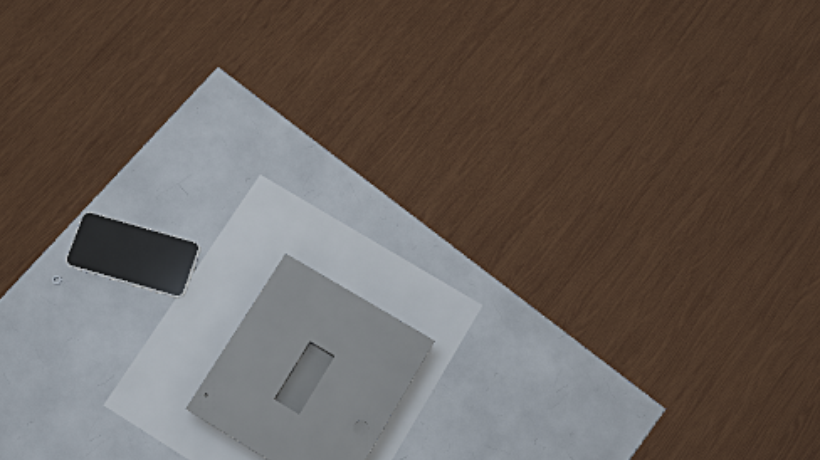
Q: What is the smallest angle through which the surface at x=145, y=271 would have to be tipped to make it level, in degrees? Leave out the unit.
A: 0
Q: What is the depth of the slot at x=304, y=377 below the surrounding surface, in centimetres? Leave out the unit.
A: 1.6
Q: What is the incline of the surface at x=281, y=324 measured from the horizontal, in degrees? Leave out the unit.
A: 0
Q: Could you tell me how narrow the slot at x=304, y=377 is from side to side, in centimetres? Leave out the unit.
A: 3.2
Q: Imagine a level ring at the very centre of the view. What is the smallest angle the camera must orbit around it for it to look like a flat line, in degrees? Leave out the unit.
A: 72
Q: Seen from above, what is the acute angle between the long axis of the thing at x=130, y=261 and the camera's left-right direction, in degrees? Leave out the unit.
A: 15
